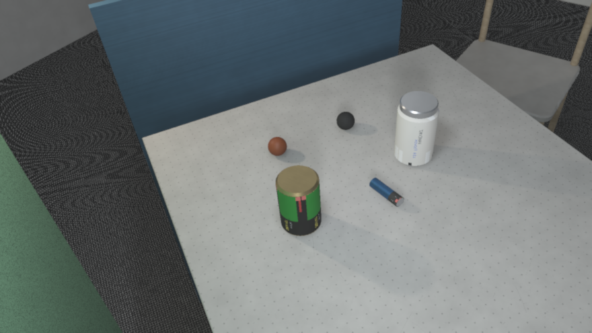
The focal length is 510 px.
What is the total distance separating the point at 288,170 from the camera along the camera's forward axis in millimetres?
863

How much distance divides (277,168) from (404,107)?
282mm

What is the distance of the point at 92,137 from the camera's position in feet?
8.693

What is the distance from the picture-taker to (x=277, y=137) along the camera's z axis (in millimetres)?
1037

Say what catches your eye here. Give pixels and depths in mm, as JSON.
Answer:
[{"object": "battery", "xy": [386, 191], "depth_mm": 933}, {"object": "ball", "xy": [345, 120], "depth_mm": 1072}, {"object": "can", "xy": [298, 199], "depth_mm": 827}]

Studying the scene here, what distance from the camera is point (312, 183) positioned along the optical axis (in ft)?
2.741

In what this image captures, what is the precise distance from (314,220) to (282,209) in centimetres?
6.1

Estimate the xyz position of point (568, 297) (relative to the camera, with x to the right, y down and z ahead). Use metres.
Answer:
(0.417, 0.201, 0.773)

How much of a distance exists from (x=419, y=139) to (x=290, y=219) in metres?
0.293

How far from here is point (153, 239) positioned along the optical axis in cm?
211.9

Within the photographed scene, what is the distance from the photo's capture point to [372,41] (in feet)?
4.788

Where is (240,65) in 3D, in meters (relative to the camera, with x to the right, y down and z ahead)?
(-0.145, -0.266, 1.323)

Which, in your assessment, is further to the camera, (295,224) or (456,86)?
(456,86)

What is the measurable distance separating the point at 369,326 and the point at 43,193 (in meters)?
2.067

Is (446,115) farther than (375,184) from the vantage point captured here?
Yes

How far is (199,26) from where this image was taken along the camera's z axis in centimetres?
120.9

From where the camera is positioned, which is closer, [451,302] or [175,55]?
[451,302]

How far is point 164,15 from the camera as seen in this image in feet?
3.794
